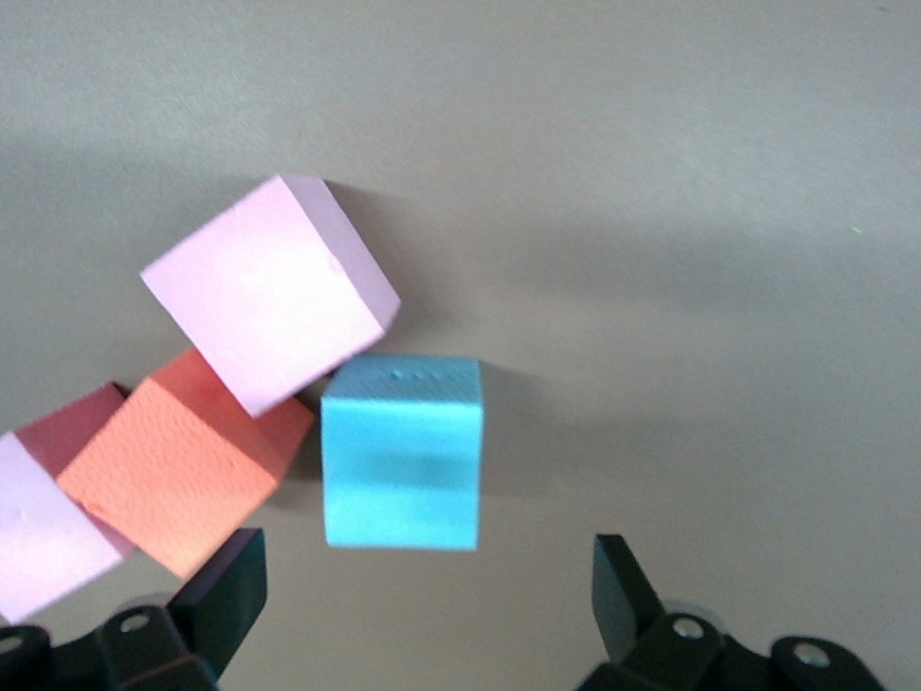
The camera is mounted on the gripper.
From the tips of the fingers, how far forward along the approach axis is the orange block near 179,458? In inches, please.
about 1.7in
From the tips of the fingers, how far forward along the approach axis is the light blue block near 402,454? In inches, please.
about 1.8in
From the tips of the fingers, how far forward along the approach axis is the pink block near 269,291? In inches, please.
about 1.3in
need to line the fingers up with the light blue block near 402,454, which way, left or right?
left
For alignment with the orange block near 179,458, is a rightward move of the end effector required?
nope
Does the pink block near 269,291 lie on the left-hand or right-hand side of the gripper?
left
